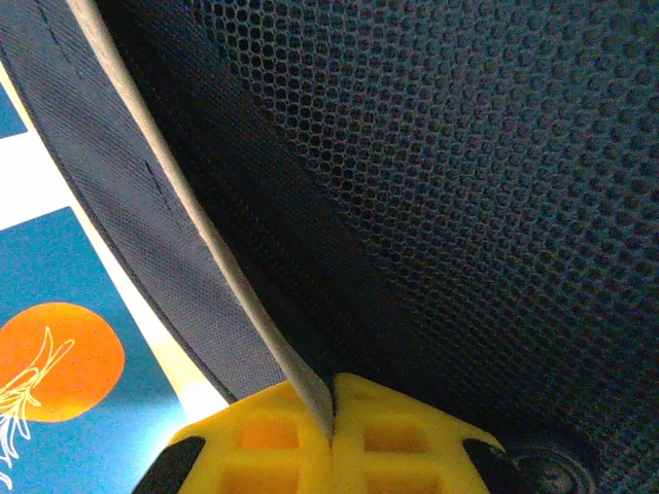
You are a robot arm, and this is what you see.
camera range to the point at (32, 462): 0.524m.
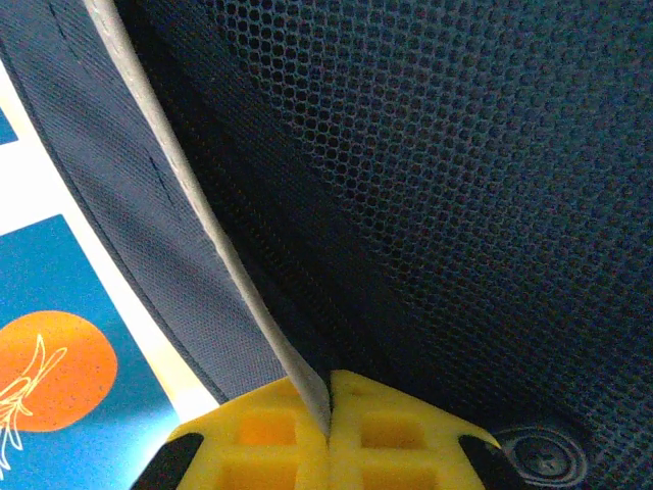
camera range to the point at (388, 398): 0.074m.
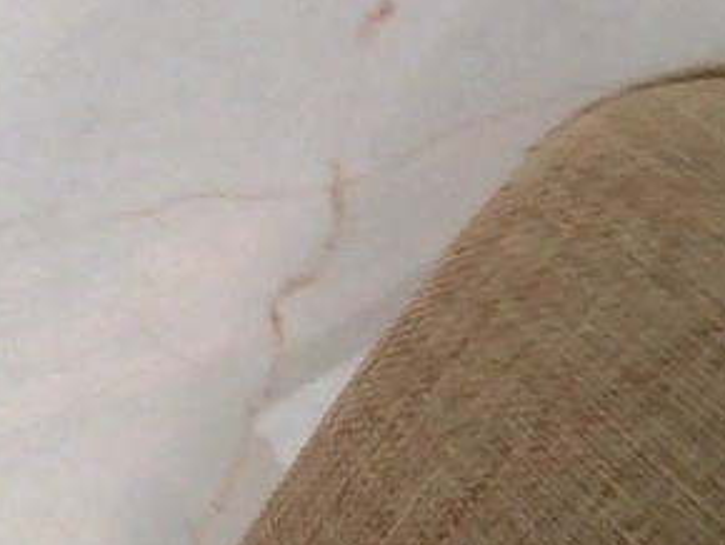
camera range to the point at (366, 53): 0.108m.
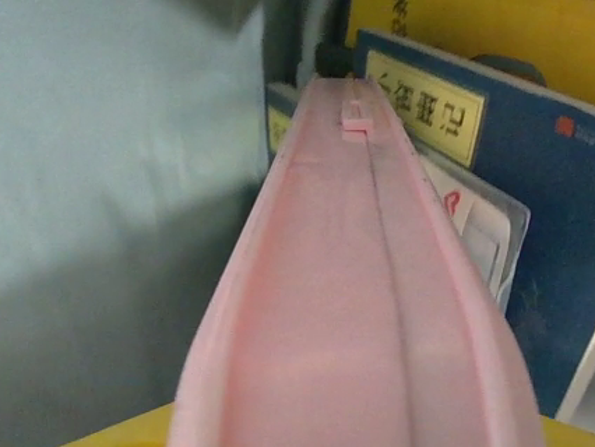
camera range to the point at (574, 439): 0.067m.
